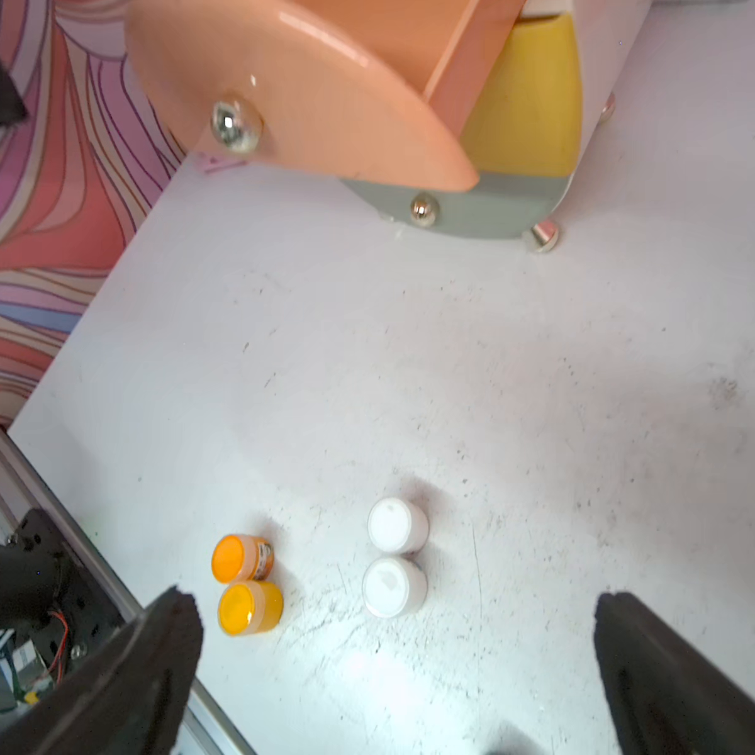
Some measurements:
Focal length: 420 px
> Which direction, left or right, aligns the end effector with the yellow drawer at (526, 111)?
right
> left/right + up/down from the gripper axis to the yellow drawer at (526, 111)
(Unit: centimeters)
right: 6.2, up: 10.5
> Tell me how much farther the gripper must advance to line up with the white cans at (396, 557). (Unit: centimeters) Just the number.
13.9
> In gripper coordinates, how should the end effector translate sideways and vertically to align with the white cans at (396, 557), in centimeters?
left: 0.7, down: 13.8
